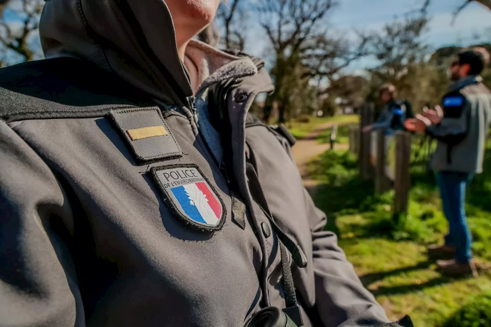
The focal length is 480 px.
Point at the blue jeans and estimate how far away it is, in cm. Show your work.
Position in the image: (456, 212)
Edges: (450, 171), (463, 262)
Span in the image = sqrt((463 - 450)**2 + (262 - 171)**2) = 92 px
Physical span ~ 68.9 cm
Depth = focal length * physical span / span in the image = 480 * 68.9 / 92 = 359.5 cm
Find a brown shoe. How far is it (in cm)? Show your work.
Position in the image: (457, 268)
Edges: (436, 263), (476, 271)
Span in the image = sqrt((476 - 436)**2 + (271 - 263)**2) = 41 px
Physical span ~ 30.4 cm
Depth = focal length * physical span / span in the image = 480 * 30.4 / 41 = 355.9 cm
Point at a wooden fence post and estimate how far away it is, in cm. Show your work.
Position in the image: (402, 171)
Edges: (401, 213), (403, 131)
Span in the image = sqrt((403 - 401)**2 + (213 - 131)**2) = 82 px
Physical span ~ 74.9 cm
Depth = focal length * physical span / span in the image = 480 * 74.9 / 82 = 438.4 cm
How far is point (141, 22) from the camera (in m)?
1.663
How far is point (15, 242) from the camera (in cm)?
144.0
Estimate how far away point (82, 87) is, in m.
1.636
